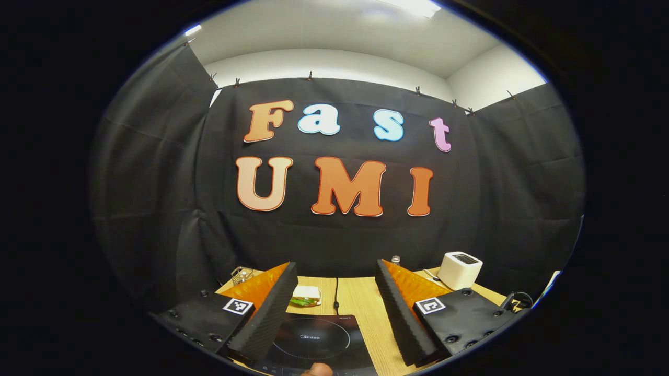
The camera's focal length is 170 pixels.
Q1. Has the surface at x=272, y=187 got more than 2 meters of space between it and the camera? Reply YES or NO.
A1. NO

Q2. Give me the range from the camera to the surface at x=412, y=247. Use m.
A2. around 0.795 meters

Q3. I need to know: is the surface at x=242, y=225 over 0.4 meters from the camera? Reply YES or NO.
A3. YES

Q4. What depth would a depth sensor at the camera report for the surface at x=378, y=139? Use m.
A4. around 0.816 meters

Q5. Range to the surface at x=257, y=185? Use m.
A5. around 0.795 meters

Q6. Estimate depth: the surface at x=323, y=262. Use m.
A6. around 0.791 meters

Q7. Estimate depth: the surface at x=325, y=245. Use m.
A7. around 0.789 meters

